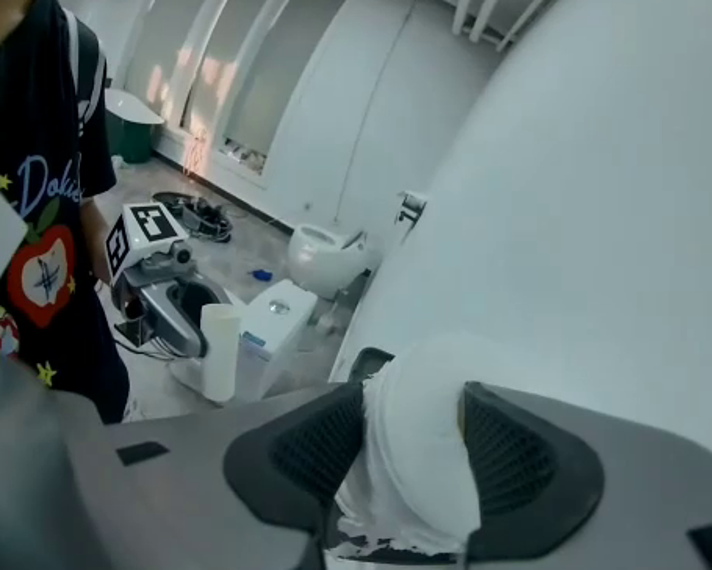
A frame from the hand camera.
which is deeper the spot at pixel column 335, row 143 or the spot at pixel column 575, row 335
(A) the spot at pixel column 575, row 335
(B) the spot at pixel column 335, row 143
B
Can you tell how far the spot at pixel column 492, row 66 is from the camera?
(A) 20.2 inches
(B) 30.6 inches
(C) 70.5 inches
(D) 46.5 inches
D
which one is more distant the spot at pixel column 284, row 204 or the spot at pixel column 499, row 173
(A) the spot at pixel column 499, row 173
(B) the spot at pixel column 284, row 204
B
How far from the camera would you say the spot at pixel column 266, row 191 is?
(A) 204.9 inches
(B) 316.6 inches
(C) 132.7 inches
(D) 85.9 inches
D
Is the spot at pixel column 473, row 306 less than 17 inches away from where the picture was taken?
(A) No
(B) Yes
B
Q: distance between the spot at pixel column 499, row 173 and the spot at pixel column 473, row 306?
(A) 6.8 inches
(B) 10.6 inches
B
